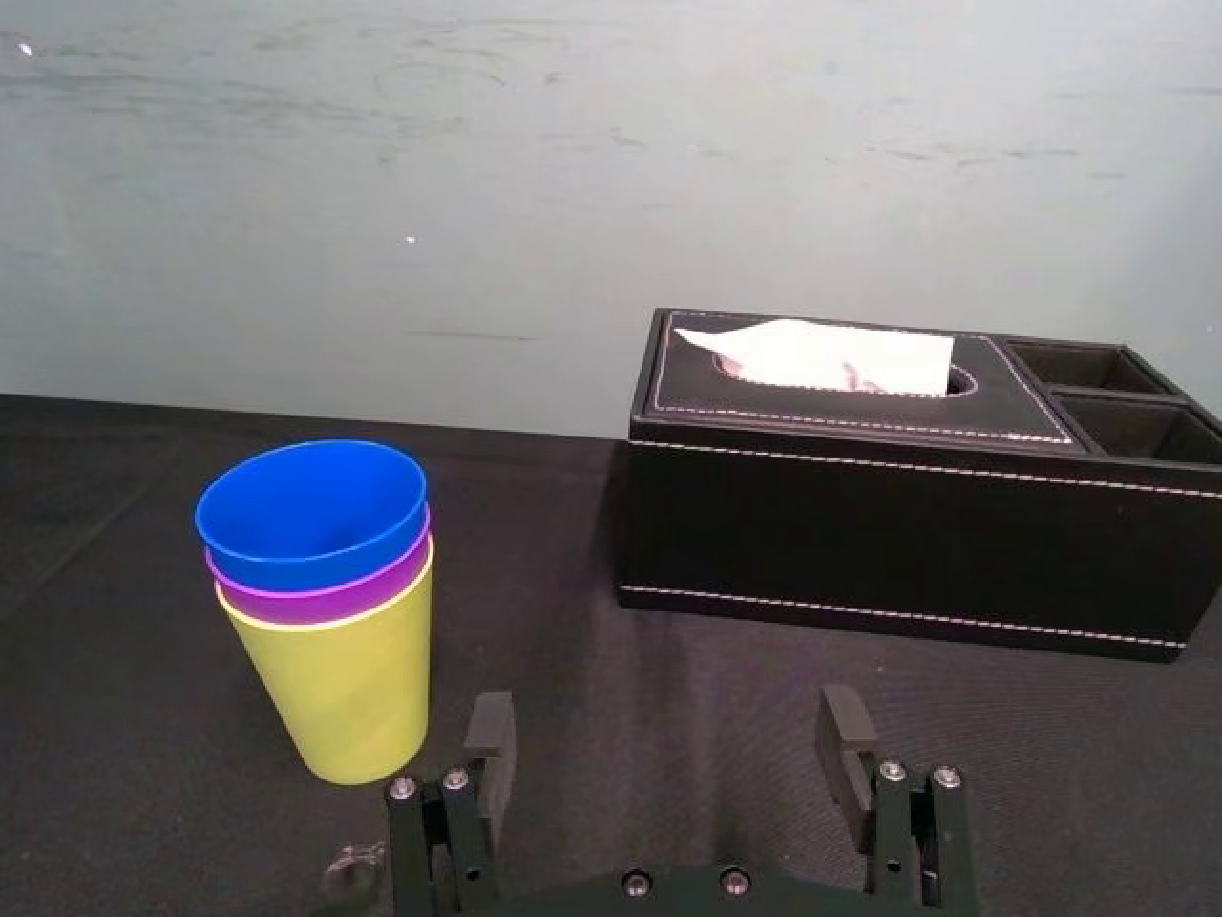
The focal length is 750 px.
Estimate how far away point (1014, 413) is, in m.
0.300
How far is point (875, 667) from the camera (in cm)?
31.2
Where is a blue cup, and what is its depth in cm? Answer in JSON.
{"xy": [302, 516], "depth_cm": 25.0}
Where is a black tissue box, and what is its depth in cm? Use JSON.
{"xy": [1033, 507], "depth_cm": 28.4}
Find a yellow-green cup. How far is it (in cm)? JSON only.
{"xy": [346, 679], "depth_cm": 22.1}
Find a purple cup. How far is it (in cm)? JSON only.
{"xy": [316, 606], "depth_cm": 20.3}
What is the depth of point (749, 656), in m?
0.315
